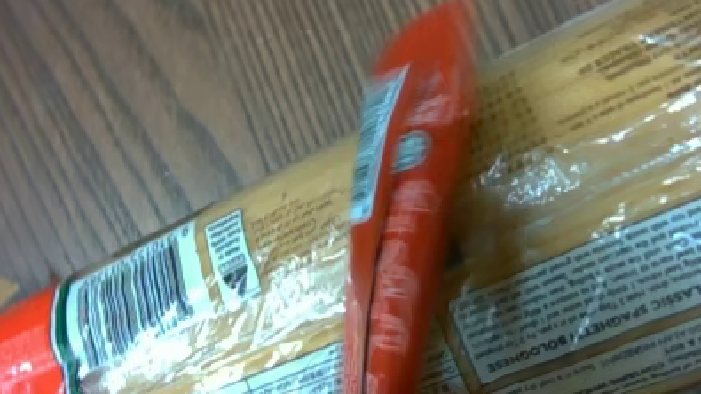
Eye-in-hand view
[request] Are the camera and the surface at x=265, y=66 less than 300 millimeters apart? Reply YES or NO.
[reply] YES
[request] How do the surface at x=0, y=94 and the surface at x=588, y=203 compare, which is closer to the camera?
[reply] surface at x=588, y=203
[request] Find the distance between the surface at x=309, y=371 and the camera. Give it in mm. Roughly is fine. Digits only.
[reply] 126
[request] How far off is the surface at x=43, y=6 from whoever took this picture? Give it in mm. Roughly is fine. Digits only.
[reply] 199
